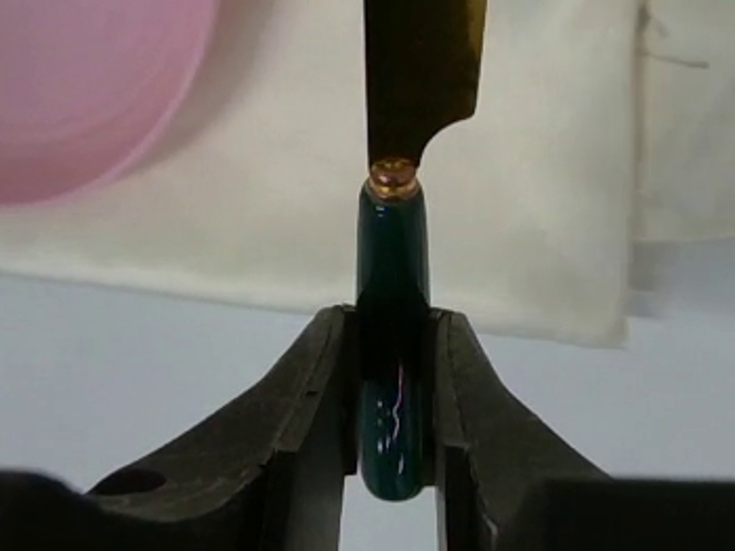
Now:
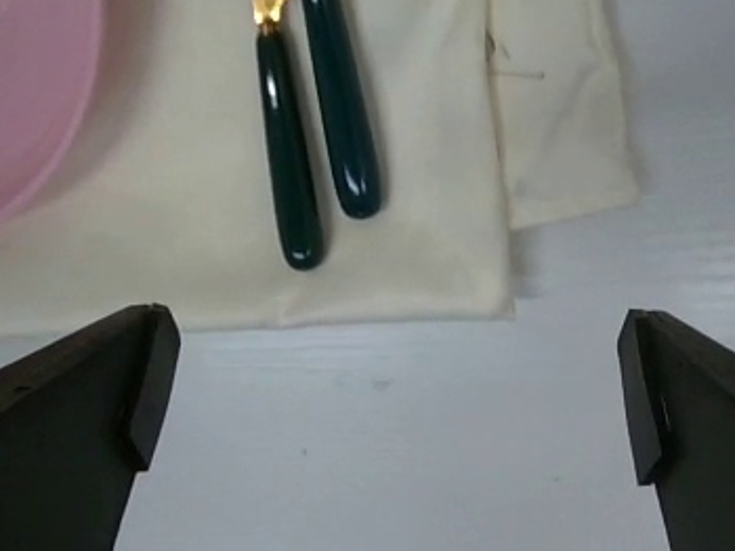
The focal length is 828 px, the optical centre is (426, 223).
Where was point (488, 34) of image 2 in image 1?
[642, 5]
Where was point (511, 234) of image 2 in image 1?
[636, 248]
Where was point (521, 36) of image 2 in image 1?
[685, 12]
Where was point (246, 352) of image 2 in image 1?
hidden
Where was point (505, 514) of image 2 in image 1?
hidden
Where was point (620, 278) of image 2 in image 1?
out of view
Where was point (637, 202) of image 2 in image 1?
out of view
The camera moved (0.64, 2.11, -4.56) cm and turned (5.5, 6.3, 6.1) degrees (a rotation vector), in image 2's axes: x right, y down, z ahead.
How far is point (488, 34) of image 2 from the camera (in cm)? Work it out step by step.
Match in image 1: (642, 5)
Lens distortion: small
Without the rotation = (642, 5) rotated by (-5.5, -6.3, -6.1) degrees = (525, 76)
Parallax in y = 76 − 34 = 42 px
Pixels from centre = 76 − 223 = -147 px
Depth = (focal length × move down − pixels from centre × move ahead) / parallax = (828 × 2.11 − (-147) × (-4.56)) / 42 = (1747.08 − 670.32) / 42 = 1076.76 / 42 = 25.6 cm
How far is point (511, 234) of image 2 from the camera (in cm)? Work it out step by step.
Match in image 1: (636, 248)
Lens distortion: small
Without the rotation = (636, 248) rotated by (-5.5, -6.3, -6.1) degrees = (548, 309)
Parallax in y = 309 − 234 = 75 px
Pixels from centre = 309 − 223 = 86 px
Depth = (focal length × move down − pixels from centre × move ahead) / parallax = (828 × 2.11 − 86 × (-4.56)) / 75 = (1747.08 − (-392.16)) / 75 = 2139.24 / 75 = 28.5 cm
